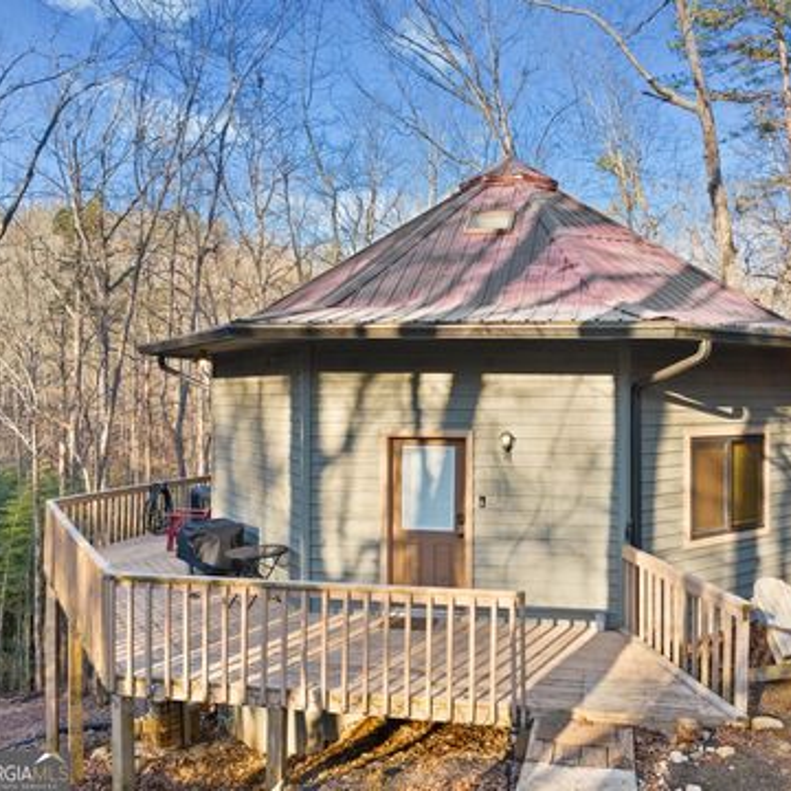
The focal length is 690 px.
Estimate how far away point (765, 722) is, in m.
4.934
